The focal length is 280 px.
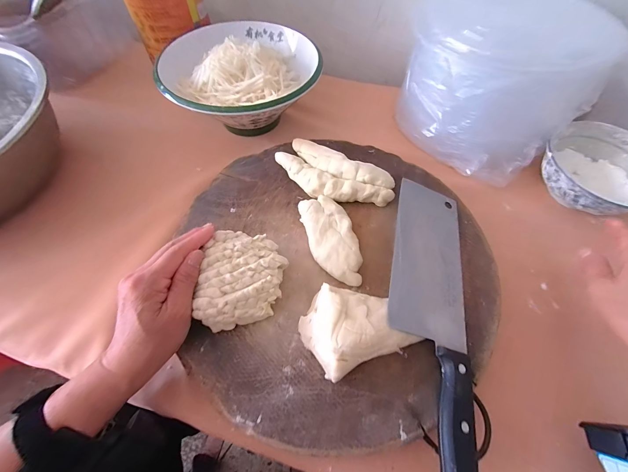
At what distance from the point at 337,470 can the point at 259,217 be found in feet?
0.854

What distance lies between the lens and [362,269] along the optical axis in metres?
0.302

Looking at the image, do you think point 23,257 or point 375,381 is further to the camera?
point 23,257

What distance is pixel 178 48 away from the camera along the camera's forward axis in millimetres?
420

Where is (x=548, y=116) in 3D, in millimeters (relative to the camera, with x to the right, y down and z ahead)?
(298, -151, 351)

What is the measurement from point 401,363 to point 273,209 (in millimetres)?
216

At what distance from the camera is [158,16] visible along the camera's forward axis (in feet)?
1.449

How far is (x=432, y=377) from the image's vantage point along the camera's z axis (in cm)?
25.0

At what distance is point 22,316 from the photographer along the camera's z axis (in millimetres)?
309

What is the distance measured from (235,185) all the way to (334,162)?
132mm

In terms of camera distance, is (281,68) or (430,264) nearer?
(430,264)

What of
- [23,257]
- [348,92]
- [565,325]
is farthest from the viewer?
[348,92]

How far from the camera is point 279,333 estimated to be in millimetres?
266

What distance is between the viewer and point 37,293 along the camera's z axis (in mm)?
322

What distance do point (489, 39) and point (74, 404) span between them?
1.868 feet

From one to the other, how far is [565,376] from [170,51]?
647 millimetres

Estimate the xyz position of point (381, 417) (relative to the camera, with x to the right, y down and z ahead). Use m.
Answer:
(0.057, 0.152, 0.232)

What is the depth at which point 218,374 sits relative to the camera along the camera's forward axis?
248 mm

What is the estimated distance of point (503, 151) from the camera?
38.9 centimetres

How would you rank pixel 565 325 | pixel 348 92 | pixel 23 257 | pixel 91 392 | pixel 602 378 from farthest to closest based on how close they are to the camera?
pixel 348 92, pixel 23 257, pixel 565 325, pixel 602 378, pixel 91 392

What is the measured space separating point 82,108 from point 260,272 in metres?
0.432

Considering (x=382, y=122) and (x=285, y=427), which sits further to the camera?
(x=382, y=122)

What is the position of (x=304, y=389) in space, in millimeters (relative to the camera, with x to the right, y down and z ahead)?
(-8, 134, 242)
